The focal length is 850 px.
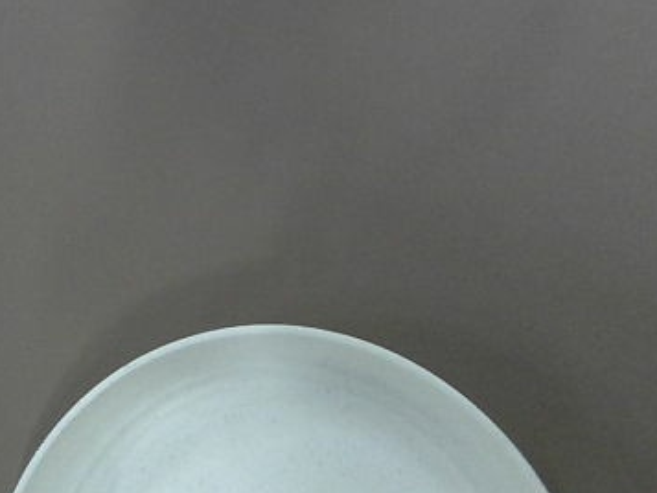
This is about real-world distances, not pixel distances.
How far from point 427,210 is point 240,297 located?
0.080 meters

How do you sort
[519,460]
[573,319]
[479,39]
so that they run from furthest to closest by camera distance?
[479,39], [573,319], [519,460]

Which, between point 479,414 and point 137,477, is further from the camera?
point 137,477

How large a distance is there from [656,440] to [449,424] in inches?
2.72

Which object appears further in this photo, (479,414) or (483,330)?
(483,330)

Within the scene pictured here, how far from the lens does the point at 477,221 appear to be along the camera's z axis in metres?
0.327

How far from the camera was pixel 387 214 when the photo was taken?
333 millimetres

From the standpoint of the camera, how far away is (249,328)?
0.311 m

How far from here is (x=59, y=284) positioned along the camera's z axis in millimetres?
348

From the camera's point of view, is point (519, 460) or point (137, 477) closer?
point (519, 460)

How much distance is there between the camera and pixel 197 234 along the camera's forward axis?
0.342m

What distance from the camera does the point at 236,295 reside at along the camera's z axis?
336 mm

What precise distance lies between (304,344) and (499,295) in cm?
7.4

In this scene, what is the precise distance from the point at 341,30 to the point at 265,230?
8.8 centimetres

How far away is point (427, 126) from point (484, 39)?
41 millimetres

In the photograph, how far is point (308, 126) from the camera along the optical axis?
1.124 ft

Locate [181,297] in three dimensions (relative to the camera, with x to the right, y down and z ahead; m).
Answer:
(-0.059, 0.020, 0.339)

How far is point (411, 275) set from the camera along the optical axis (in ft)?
1.074

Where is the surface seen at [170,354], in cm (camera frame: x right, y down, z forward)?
(-5.8, 4.0, 31.3)

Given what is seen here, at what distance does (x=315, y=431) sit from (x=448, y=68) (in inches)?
5.83

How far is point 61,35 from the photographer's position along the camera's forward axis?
1.204 ft

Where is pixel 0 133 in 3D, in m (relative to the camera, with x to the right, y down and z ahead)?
(-0.146, -0.050, 0.364)

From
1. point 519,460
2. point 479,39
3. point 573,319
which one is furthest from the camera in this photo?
point 479,39
